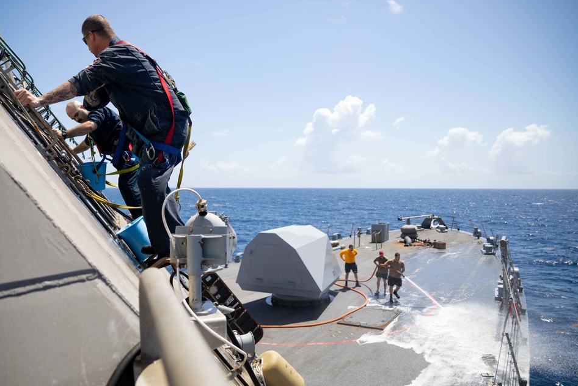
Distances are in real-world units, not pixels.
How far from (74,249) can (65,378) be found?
1.39 feet

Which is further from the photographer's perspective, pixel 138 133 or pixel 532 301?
pixel 532 301

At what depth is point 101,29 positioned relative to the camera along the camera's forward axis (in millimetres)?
3402

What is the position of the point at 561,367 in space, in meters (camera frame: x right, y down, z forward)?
(9.37, 6.01, 13.99)

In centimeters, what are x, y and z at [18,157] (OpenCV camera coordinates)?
(-113, -15, 167)

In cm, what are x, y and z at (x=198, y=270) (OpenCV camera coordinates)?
(-55, 47, 244)

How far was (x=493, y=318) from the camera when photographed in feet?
39.9

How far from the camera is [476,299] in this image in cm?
1424

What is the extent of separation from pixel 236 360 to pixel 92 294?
2696mm

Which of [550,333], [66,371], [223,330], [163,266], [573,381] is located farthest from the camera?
[550,333]

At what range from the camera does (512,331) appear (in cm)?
1134

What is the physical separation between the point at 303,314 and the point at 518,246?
57.8 meters

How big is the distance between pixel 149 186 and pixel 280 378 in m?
2.96

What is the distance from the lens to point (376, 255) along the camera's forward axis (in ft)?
76.4

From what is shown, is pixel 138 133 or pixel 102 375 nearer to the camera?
pixel 102 375

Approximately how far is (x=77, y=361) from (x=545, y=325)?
23606 mm

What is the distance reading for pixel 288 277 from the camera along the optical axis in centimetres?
1257

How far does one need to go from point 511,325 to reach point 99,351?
1325 centimetres

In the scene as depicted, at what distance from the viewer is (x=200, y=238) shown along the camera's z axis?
246 cm

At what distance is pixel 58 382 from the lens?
4.27 feet

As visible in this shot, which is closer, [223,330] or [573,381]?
[223,330]

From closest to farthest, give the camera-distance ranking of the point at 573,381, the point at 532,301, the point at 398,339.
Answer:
the point at 398,339 → the point at 573,381 → the point at 532,301

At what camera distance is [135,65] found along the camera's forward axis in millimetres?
3216
